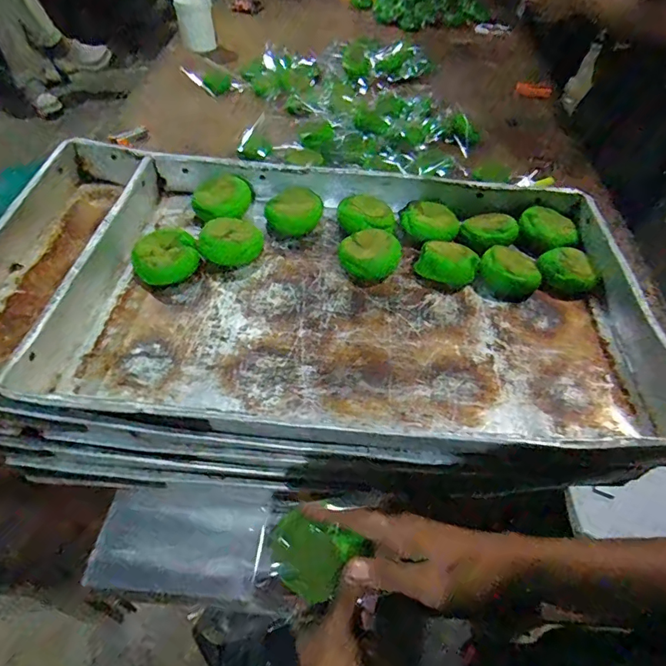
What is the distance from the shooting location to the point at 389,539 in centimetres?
34.9

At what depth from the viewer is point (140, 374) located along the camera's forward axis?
19.09 inches

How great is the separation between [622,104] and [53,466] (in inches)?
51.74

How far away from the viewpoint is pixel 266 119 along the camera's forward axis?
1.113m

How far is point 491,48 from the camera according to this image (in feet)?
5.364

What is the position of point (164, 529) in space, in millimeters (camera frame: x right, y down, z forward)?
(-206, 242, 590)

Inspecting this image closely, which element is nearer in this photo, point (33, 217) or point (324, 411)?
point (324, 411)

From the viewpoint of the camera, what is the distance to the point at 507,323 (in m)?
0.548

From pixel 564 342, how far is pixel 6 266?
64.9 cm

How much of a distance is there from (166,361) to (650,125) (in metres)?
1.320

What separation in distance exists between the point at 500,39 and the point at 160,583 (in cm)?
183.5

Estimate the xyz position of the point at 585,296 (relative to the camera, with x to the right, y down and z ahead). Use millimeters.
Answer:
(311, -45, 561)

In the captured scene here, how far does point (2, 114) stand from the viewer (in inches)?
89.41

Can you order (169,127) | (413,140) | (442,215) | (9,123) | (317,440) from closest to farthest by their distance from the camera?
(317,440)
(442,215)
(413,140)
(169,127)
(9,123)

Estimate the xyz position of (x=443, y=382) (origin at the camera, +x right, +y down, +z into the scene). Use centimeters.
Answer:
(11.8, 5.2, 49.1)

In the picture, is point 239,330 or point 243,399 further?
point 239,330

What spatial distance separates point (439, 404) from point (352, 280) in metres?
0.197

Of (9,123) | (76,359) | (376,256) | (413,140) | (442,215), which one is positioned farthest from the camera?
(9,123)

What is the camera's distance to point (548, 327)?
1.785 feet

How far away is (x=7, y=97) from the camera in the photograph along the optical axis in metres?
2.253

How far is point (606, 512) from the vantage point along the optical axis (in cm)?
54.7

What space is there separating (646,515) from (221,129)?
4.004 ft
